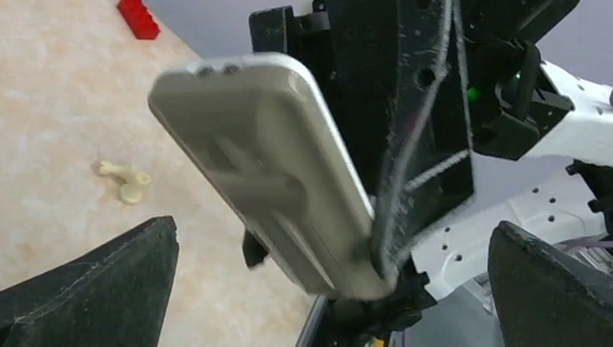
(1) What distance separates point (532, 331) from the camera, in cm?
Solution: 11.3 cm
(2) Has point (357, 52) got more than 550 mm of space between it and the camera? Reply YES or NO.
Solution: NO
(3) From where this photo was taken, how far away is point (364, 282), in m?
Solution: 0.215 m
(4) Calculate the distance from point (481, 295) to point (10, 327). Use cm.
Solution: 92.3 cm
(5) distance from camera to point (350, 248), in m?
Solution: 0.201 m
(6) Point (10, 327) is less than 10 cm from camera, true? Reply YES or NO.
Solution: YES
